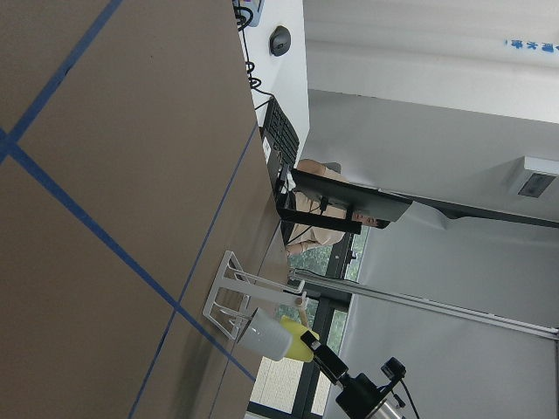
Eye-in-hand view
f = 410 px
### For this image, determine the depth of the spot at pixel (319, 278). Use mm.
About 1433mm.

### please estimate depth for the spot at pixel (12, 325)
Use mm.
About 334mm.

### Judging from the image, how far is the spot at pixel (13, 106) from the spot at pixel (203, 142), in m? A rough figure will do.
About 0.33m.

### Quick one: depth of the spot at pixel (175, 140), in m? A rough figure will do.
About 0.53m.

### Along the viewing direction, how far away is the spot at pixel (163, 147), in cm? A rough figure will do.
About 50cm.

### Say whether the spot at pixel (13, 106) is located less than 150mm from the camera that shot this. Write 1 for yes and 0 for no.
0

